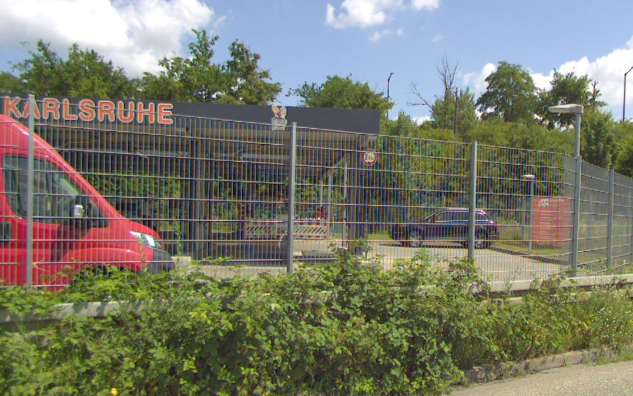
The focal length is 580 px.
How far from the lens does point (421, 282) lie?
5824 millimetres

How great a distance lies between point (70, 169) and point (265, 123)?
812 cm

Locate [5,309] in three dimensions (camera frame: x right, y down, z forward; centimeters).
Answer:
(-219, 76, 416)

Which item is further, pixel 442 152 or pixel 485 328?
pixel 442 152

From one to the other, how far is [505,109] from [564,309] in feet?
227

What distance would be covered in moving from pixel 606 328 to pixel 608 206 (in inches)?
199

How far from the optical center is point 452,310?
5.50 metres

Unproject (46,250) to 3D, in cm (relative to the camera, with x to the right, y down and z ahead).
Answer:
(-292, 56, 640)

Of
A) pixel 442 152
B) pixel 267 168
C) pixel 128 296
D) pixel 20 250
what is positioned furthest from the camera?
pixel 442 152

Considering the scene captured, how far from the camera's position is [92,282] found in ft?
15.1

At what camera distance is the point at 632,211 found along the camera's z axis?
1323 cm

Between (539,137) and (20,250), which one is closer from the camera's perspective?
(20,250)

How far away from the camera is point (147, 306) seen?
4.55m

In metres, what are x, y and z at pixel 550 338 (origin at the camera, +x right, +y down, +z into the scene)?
(2.53, 1.45, 6.09)

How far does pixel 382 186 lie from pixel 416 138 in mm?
3489

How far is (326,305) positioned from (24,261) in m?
2.73

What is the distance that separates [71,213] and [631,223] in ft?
38.9

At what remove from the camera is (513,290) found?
6575mm

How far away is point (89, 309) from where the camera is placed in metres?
4.42

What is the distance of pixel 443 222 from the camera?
23.8ft

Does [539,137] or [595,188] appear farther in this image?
[539,137]

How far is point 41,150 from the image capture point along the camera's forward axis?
646cm

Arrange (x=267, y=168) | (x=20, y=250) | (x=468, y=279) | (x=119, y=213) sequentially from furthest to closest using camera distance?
1. (x=267, y=168)
2. (x=119, y=213)
3. (x=468, y=279)
4. (x=20, y=250)
